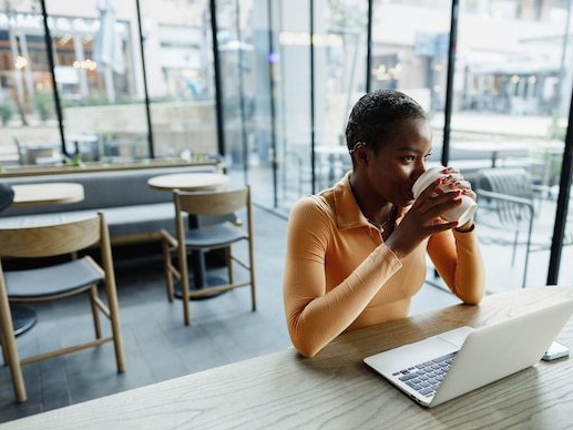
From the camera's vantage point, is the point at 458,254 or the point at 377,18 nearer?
the point at 458,254

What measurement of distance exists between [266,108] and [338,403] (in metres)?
5.40

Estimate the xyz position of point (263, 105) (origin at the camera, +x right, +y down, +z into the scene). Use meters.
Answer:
(-0.30, -1.45, 5.90)

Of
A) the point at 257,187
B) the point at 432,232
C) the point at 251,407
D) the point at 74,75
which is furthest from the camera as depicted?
the point at 257,187

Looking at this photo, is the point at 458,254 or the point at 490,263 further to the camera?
the point at 490,263

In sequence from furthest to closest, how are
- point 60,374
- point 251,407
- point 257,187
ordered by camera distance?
1. point 257,187
2. point 60,374
3. point 251,407

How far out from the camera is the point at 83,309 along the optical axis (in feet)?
10.5

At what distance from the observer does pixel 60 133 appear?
17.1ft

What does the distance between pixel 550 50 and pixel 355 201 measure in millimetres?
2462

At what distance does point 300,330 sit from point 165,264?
8.28 ft

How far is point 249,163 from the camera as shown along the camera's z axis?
6.35 m

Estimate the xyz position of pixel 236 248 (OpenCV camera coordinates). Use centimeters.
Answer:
(-49, 33, 441)

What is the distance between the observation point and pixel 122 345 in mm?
2610

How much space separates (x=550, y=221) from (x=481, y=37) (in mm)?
1494

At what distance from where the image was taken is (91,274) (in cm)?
236

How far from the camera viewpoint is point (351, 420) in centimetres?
72

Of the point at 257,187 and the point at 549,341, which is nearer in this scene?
the point at 549,341

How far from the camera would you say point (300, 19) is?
5.16 metres

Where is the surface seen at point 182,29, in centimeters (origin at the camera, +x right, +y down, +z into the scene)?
(-135, -241, 583)

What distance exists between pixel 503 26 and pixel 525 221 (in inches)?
56.4

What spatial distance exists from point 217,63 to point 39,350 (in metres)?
4.22

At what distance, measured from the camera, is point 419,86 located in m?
3.63

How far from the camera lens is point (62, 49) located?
5092mm
